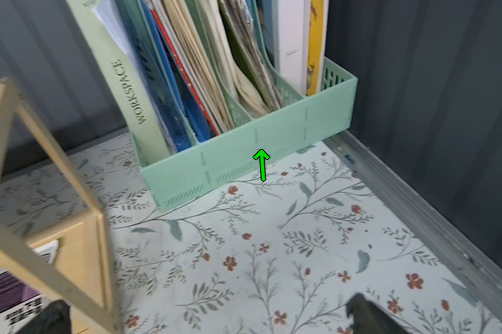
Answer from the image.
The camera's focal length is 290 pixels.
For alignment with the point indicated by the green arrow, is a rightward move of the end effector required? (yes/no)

yes

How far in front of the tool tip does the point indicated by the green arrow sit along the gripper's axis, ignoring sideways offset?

33.3 centimeters

